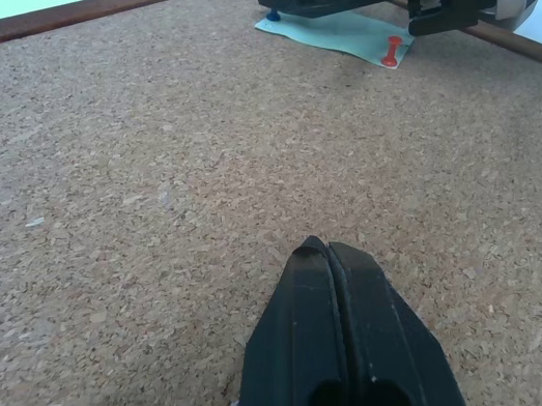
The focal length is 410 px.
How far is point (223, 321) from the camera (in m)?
0.097
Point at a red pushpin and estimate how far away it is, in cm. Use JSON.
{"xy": [391, 50], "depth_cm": 19.5}
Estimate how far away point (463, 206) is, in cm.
13.1
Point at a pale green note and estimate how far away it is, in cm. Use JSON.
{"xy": [339, 33], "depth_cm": 20.9}
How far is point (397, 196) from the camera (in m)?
0.132
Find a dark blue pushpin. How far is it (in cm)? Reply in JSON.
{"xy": [274, 16], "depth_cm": 21.2}
